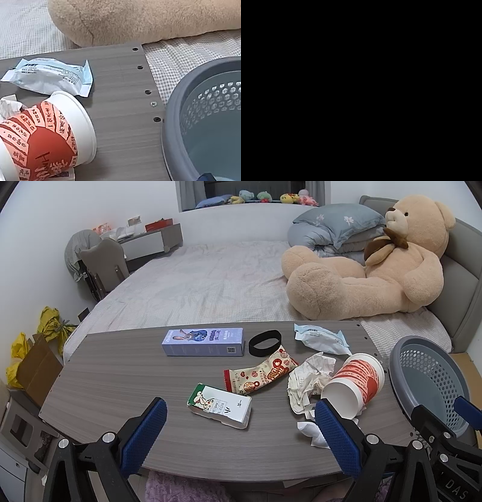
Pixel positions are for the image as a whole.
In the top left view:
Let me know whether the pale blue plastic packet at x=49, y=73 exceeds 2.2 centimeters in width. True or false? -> true
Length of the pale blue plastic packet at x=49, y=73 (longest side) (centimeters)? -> Somewhere around 11.1 centimeters.
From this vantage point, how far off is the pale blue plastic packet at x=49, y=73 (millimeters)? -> Around 316 millimeters.
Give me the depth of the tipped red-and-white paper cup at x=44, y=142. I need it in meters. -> Its depth is about 0.198 meters.
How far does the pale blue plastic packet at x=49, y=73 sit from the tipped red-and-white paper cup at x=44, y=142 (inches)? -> Estimated: 5.4 inches.
